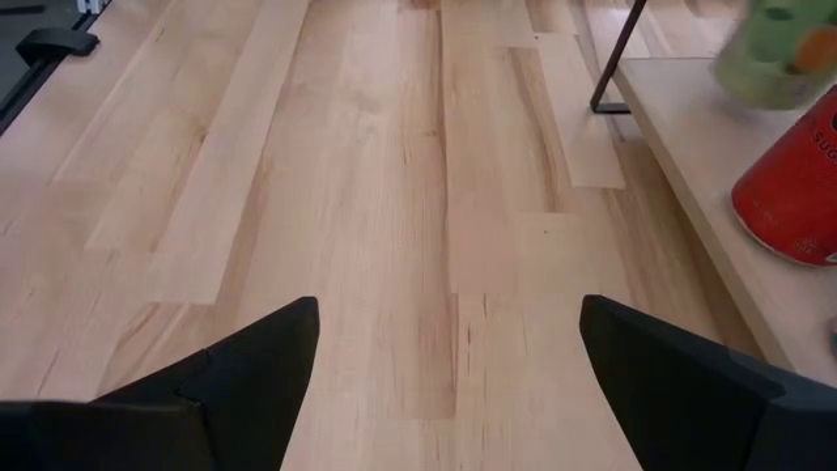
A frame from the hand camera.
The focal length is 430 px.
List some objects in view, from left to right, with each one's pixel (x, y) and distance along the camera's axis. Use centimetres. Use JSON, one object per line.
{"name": "wooden shelf", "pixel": [702, 140], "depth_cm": 27.7}
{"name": "green can", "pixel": [782, 55], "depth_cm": 24.5}
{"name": "red soda can", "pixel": [786, 200], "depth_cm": 20.9}

